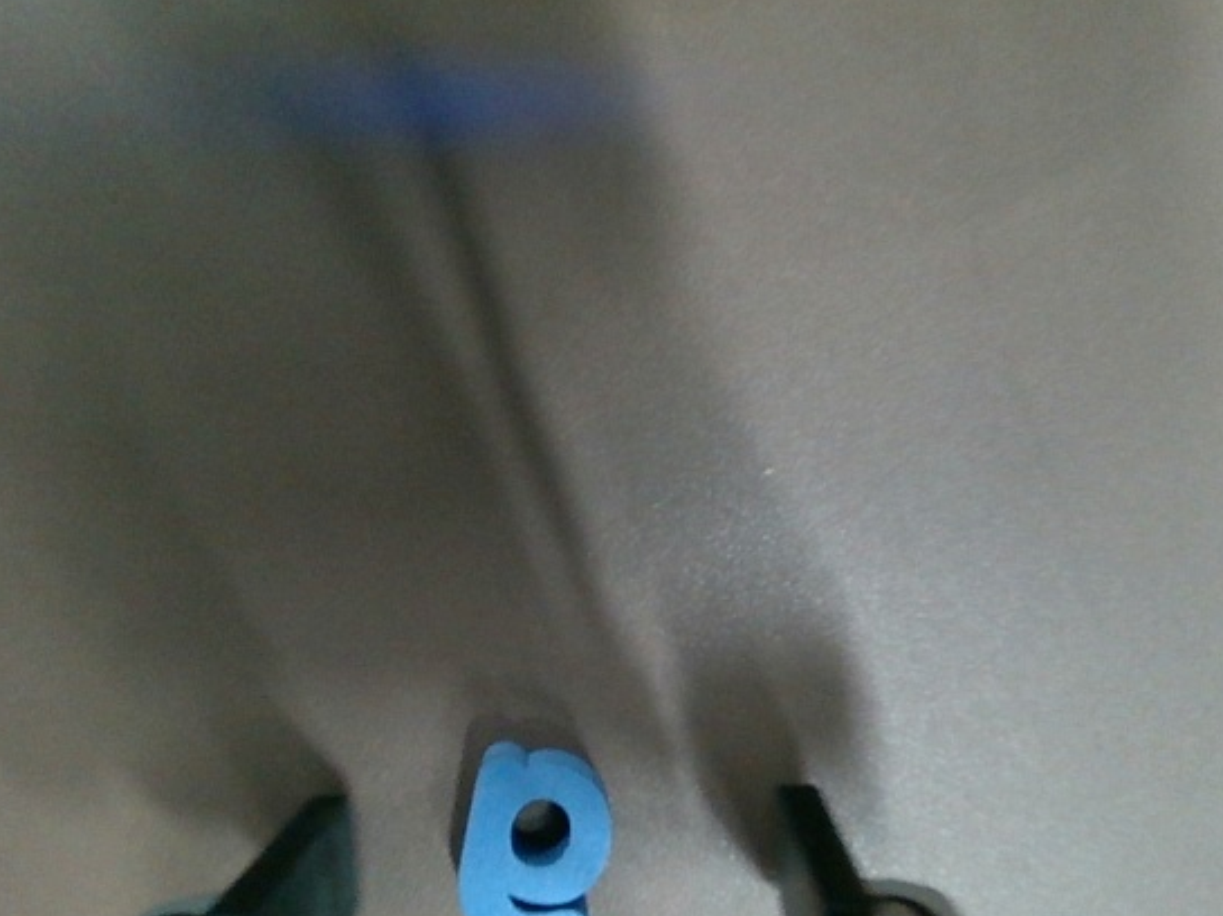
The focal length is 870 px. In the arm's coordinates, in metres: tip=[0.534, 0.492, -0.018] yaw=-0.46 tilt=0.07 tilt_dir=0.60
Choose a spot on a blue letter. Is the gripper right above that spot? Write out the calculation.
Blue letter: pixel (530, 843)
Going straight down, the gripper lands at: (566, 811)
Offset right in the picture ≈ -0.006 m
Offset up in the picture ≈ 0.001 m
Picture right, in the arm's axes = (cos(yaw), sin(yaw)) = (cos(-0.46), sin(-0.46)) = (0.896, -0.444)
Picture up, in the arm's axes = (-sin(yaw), cos(yaw)) = (0.444, 0.896)
Move = offset right * picture right + offset up * picture up = -0.006 * (0.896, -0.444) + 0.001 * (0.444, 0.896) = (-0.005, 0.004) m
Target = tip + move = (0.534, 0.492) + (-0.005, 0.004) = (0.529, 0.496) m
Length of the move = sqrt((-0.005)^2 + 0.004^2) = 0.006 m
Lined up (within 0.02 m)? 0.006 < 0.02, so yes
